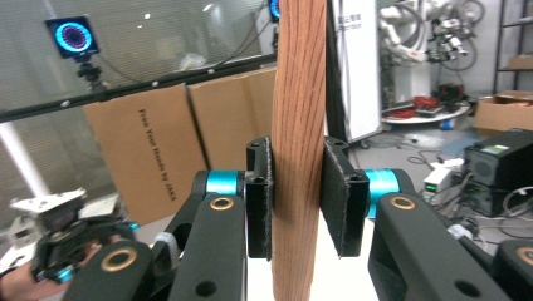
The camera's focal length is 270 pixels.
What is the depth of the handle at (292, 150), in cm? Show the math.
Physical size ~ 1.7 cm
Opposite edges: (272, 150), (322, 150)
Size in pixels = 322 - 272 = 50 px
Distance = focal length * physical size / size in pixels = 270 * 1.7 / 50 = 9.2 cm
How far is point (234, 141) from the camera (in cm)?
201.1
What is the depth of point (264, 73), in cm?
196.9
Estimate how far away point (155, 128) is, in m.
1.84
